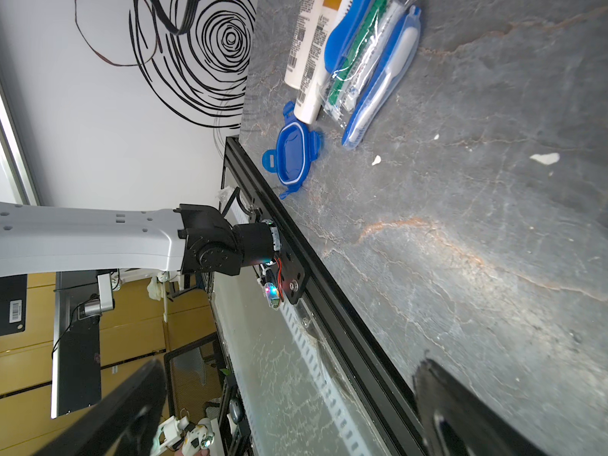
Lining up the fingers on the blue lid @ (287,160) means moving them 0.9 cm to the left and 0.2 cm up.
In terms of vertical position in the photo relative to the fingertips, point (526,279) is further up.
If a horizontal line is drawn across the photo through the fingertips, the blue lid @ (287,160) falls above it.
